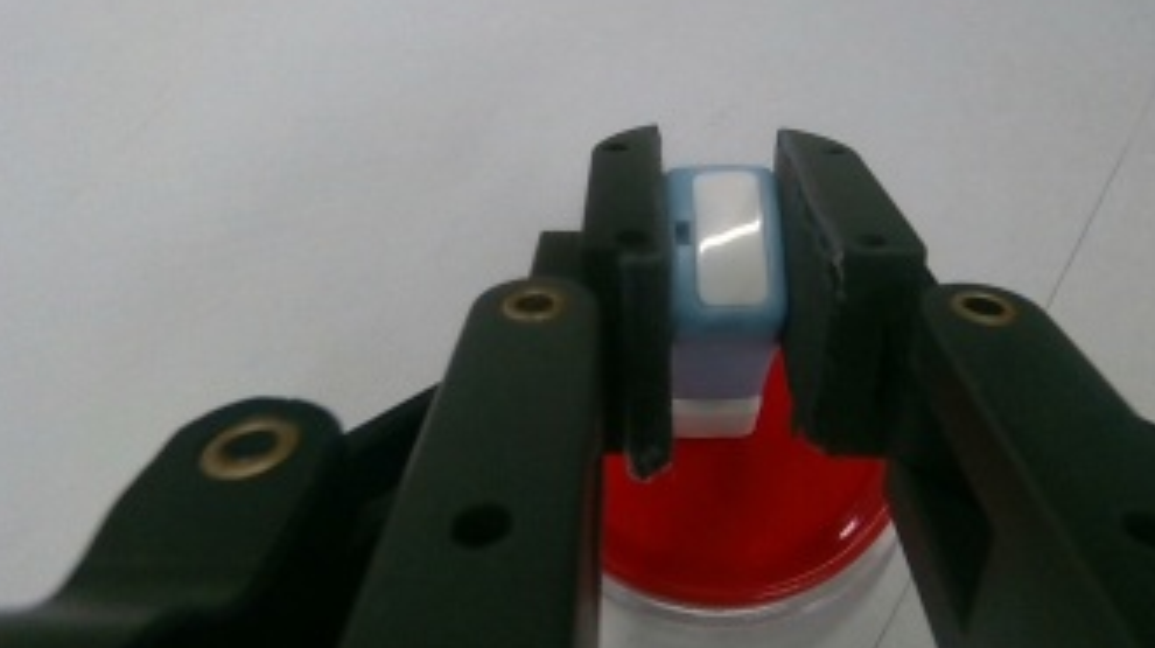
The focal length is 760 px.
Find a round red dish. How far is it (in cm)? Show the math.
Location: (761, 516)
Opposite edges: (698, 437), (786, 593)
Apparent span = sqrt((786 - 698)^2 + (593 - 437)^2) = 179 px
Actual span: about 2.9 cm
Distance = focal length * actual span / apparent span = 760 * 2.9 / 179 = 12.3 cm
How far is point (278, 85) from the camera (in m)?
0.184
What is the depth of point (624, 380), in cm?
9.0
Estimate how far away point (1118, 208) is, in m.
0.180
